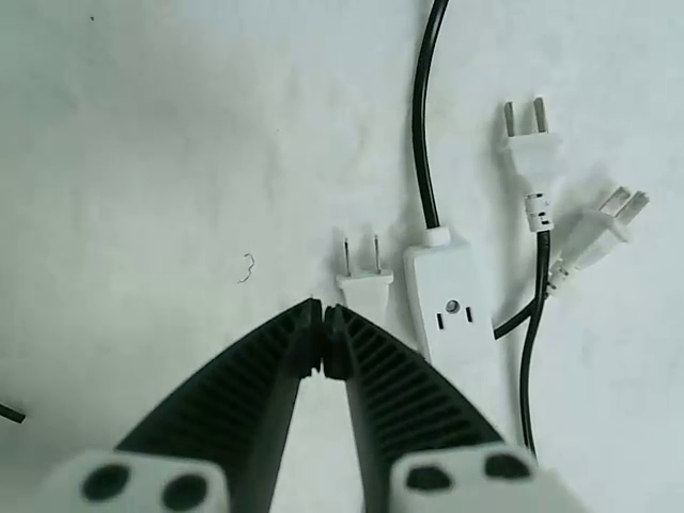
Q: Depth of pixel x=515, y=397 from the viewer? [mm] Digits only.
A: 232
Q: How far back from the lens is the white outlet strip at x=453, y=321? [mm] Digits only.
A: 200
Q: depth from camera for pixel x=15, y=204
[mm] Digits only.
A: 201
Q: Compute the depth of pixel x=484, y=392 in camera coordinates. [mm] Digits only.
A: 229
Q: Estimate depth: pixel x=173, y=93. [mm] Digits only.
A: 196
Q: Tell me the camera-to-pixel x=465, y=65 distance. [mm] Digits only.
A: 200
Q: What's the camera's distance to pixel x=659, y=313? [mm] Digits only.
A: 226
